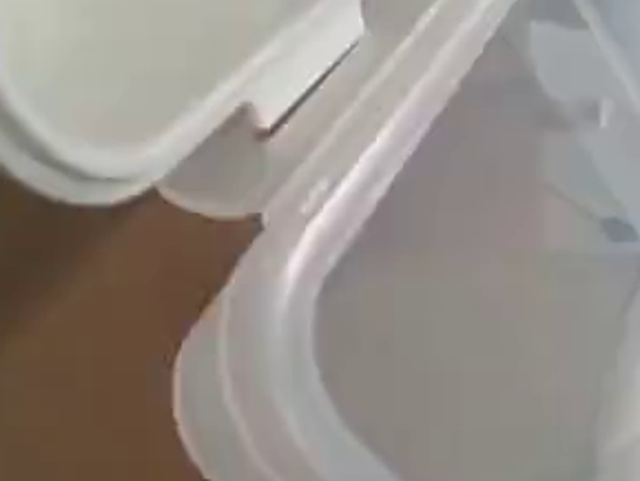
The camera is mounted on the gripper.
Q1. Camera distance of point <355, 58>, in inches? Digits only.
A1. 5.6

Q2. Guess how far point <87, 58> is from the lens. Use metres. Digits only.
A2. 0.134

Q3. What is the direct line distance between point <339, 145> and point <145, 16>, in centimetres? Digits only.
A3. 4.7

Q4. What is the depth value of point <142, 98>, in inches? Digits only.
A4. 4.5

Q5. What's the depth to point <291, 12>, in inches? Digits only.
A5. 5.3

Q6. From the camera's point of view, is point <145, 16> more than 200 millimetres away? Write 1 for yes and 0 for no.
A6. 0

